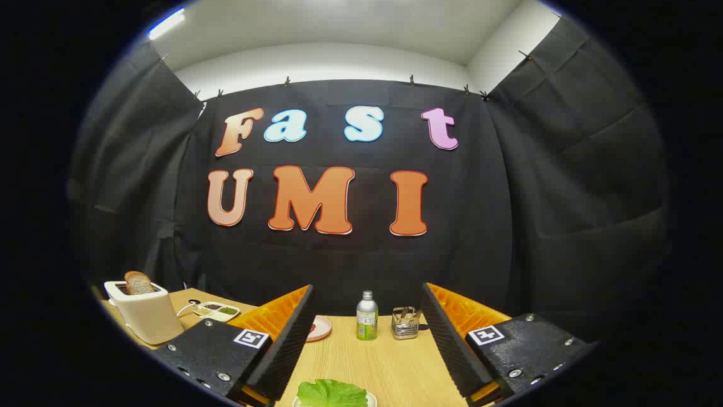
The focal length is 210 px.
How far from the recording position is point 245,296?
2.630 ft

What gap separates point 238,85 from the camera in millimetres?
1106

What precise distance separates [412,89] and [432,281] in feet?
3.766

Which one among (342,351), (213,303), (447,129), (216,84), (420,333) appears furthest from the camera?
(216,84)

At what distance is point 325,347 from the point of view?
429mm

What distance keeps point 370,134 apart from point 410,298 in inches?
34.05

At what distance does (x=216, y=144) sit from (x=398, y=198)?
107.1 centimetres

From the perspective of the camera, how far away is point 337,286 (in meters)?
0.791

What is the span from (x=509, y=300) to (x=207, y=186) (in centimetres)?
164.6

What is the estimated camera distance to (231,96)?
1040 millimetres

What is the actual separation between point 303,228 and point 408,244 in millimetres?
440

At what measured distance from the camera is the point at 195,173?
92.2 centimetres

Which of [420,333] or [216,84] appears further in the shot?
[216,84]

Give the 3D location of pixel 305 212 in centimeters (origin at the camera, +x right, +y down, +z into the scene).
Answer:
(-23.6, 4.1, 85.2)

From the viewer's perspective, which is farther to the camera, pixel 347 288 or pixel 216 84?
pixel 216 84

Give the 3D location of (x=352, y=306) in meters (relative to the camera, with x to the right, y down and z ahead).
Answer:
(-0.040, 0.493, 0.771)

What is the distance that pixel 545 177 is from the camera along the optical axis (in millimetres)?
596

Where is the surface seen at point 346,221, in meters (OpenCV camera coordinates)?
(-0.061, 0.084, 0.842)

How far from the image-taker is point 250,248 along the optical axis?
841 mm

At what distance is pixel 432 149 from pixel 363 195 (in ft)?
1.370

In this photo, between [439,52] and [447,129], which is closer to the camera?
[447,129]

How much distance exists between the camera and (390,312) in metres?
0.757

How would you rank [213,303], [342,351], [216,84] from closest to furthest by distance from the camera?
[342,351] → [213,303] → [216,84]
